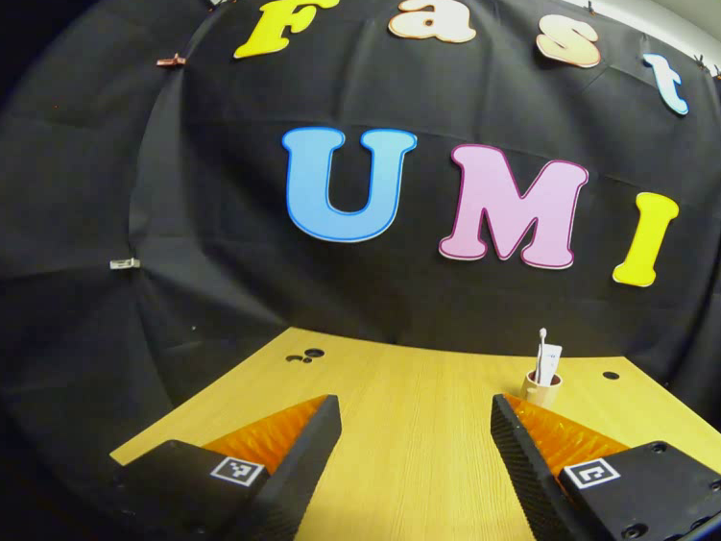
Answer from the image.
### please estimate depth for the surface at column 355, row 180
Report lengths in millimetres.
Approximately 681 mm.

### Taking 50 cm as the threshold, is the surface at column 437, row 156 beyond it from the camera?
Yes.

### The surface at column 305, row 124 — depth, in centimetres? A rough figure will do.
Close to 67 cm.

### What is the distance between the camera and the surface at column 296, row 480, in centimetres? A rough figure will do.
About 8 cm.

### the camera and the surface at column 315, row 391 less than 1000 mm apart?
Yes.

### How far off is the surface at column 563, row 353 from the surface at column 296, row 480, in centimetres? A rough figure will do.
approx 88 cm

